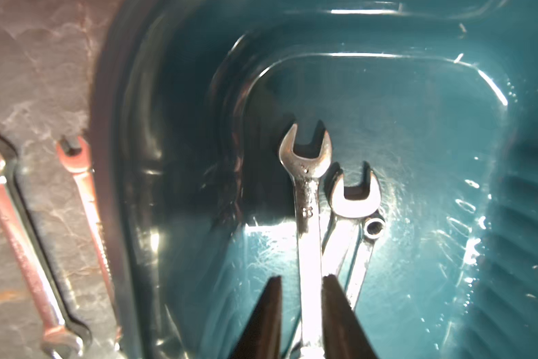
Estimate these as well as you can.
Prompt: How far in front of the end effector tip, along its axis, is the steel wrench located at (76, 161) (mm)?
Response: 35 millimeters.

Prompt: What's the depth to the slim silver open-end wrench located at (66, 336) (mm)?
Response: 134 millimeters.

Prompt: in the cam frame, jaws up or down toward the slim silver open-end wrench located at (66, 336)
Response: Down.

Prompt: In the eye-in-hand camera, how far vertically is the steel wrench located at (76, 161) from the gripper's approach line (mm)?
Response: Up by 36 millimeters.

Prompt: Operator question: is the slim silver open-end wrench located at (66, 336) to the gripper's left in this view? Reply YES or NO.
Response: YES.

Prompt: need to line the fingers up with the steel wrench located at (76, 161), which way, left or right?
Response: Left.

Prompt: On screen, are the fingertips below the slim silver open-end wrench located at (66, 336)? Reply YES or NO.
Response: NO.

